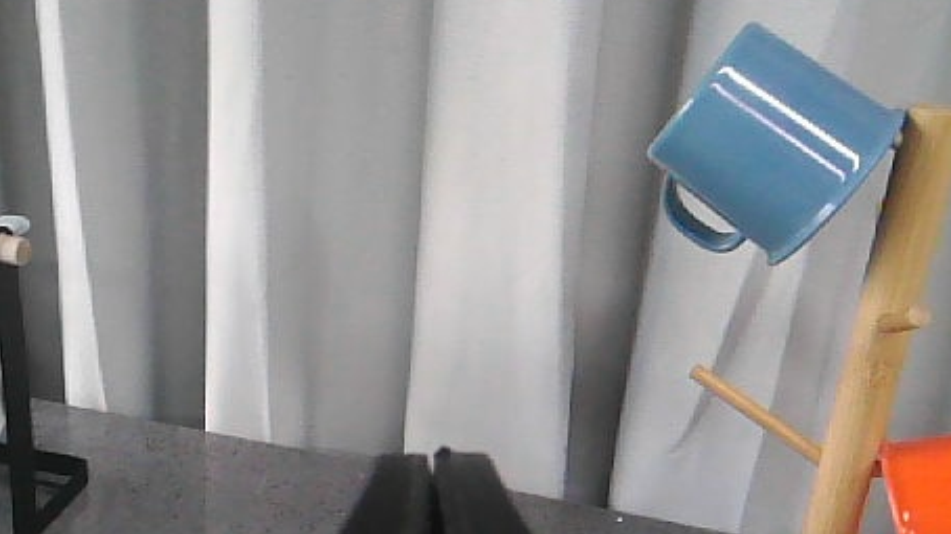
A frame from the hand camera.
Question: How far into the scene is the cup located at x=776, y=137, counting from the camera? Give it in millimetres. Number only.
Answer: 372

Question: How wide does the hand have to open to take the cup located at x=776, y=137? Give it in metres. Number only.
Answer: 0.066

